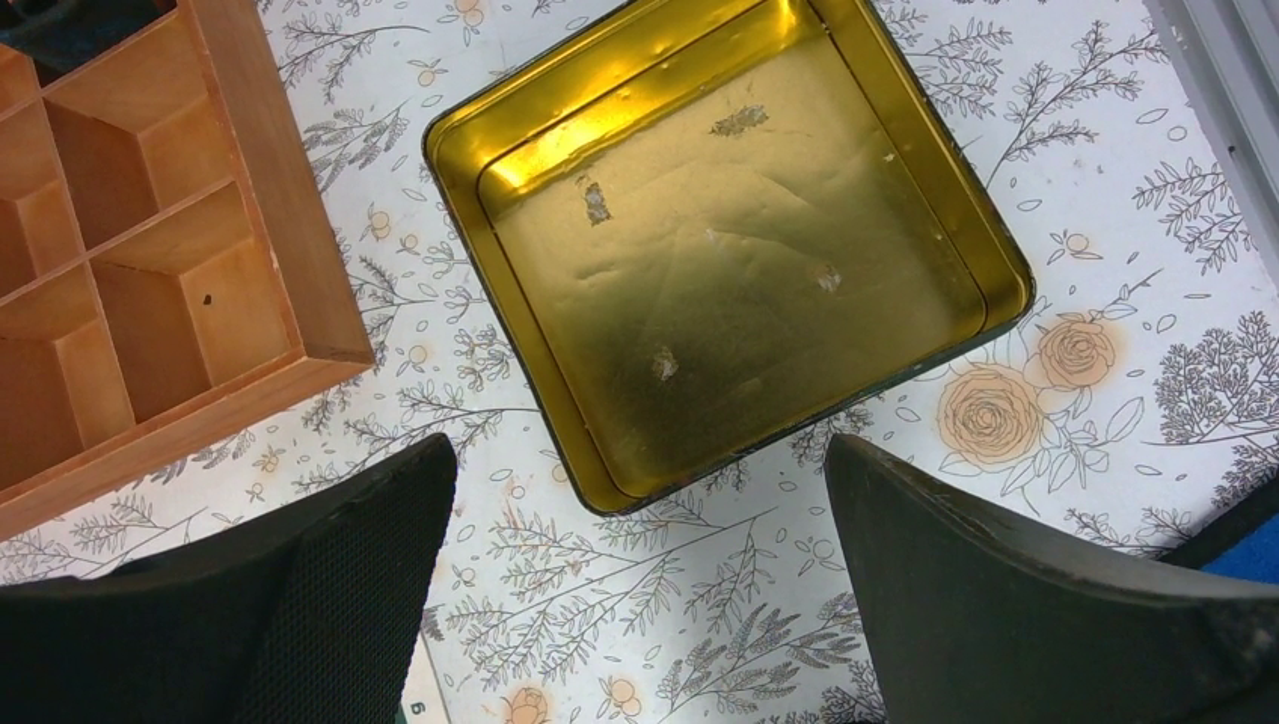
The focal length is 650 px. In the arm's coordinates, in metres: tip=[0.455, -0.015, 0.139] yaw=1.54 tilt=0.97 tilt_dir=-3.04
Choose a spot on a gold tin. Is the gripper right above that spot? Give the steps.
Gold tin: at (744, 252)
Where the gripper would land: (704, 438)
Error right in the image ~ 0.018 m
Error up in the image ~ 0.079 m
Image right, in the arm's axes = (cos(yaw), sin(yaw)) = (cos(1.54), sin(1.54)) = (0.031, 1.000)
Image up, in the arm's axes = (-sin(yaw), cos(yaw)) = (-1.000, 0.031)
Move = error right * image right + error up * image up = 0.018 * (0.031, 1.000) + 0.079 * (-1.000, 0.031) = (-0.078, 0.020) m
Goal = tip + move = (0.455, -0.015) + (-0.078, 0.020) = (0.377, 0.005) m
Distance to move = sqrt((-0.078)**2 + 0.020**2) = 0.081 m
Lined up (within 0.02 m)? 0.081 >= 0.02, so no
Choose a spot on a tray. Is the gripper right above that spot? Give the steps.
Tray: at (180, 315)
Where the gripper would land: (704, 438)
Error right in the image ~ -0.260 m
Error up in the image ~ 0.062 m
Image right, in the arm's axes = (cos(yaw), sin(yaw)) = (cos(1.54), sin(1.54)) = (0.031, 1.000)
Image up, in the arm's axes = (-sin(yaw), cos(yaw)) = (-1.000, 0.031)
Move = error right * image right + error up * image up = -0.260 * (0.031, 1.000) + 0.062 * (-1.000, 0.031) = (-0.070, -0.258) m
Goal = tip + move = (0.455, -0.015) + (-0.070, -0.258) = (0.385, -0.273) m
Distance to move = sqrt((-0.070)**2 + (-0.258)**2) = 0.267 m
Lined up (within 0.02 m)? 0.267 >= 0.02, so no
